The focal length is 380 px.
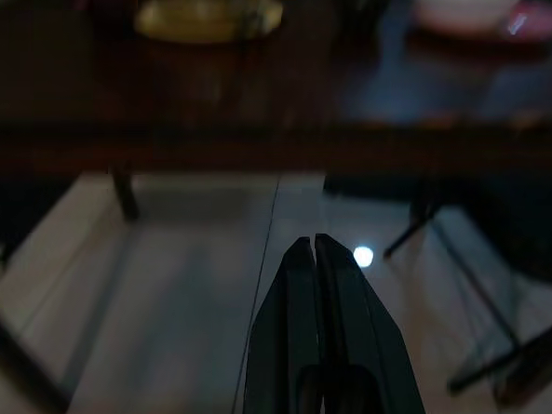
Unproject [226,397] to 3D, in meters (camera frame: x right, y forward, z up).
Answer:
(-0.109, 0.832, -0.419)

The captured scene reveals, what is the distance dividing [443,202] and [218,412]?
0.751m

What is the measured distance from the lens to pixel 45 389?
0.745 metres

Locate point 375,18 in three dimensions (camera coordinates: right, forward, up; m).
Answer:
(0.142, 0.533, 0.270)

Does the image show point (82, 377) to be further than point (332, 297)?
Yes

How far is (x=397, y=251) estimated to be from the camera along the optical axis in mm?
1169

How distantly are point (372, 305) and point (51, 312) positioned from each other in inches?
43.56

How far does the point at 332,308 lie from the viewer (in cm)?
7.7

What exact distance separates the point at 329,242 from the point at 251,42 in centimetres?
46.9

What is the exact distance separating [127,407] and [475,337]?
83.3 centimetres

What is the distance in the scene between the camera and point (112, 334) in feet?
3.048

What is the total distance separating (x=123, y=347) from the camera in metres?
0.904

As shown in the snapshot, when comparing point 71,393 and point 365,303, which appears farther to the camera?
point 71,393

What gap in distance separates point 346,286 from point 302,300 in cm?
1.1

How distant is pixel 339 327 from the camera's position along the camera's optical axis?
73 mm

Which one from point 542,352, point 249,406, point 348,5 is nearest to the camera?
point 249,406

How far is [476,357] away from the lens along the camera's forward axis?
912mm

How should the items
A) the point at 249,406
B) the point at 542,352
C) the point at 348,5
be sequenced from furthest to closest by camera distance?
1. the point at 542,352
2. the point at 348,5
3. the point at 249,406

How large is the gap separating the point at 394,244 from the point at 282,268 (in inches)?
42.72

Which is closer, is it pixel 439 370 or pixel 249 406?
pixel 249 406

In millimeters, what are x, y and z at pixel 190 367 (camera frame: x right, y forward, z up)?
(-199, 875, -370)

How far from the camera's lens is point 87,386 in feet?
2.760

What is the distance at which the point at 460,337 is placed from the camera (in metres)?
0.946
